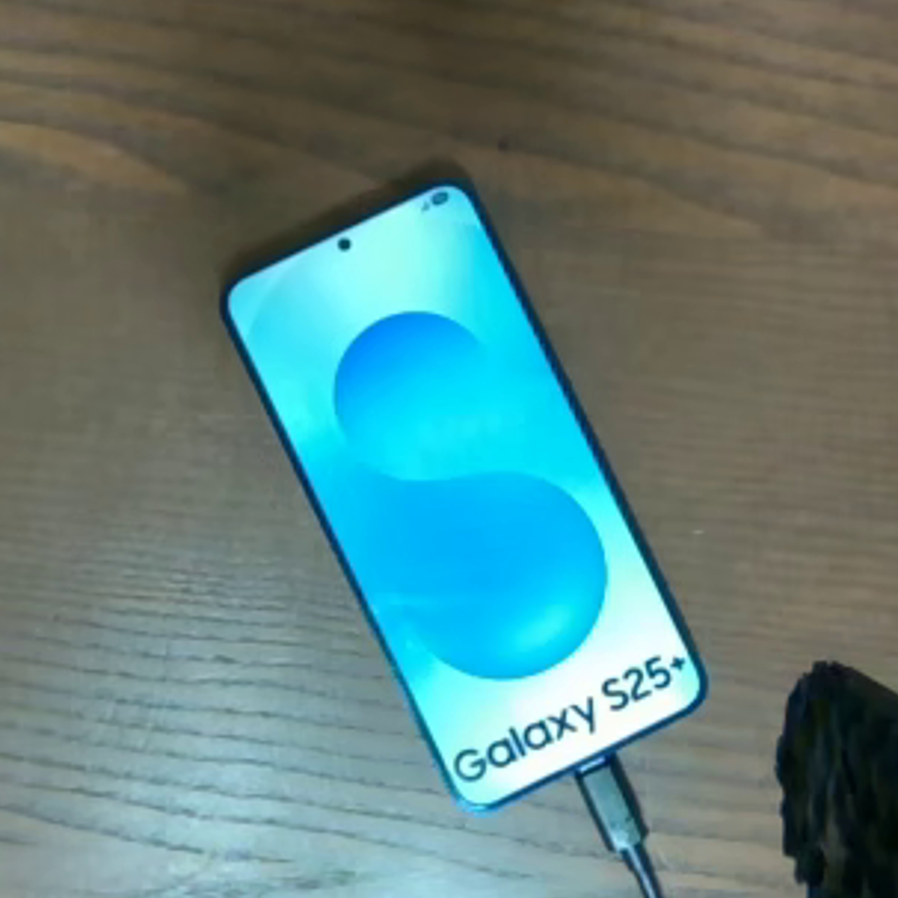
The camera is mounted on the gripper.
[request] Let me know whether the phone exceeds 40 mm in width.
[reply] Yes.
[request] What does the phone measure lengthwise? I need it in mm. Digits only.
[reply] 157
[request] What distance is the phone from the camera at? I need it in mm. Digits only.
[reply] 258
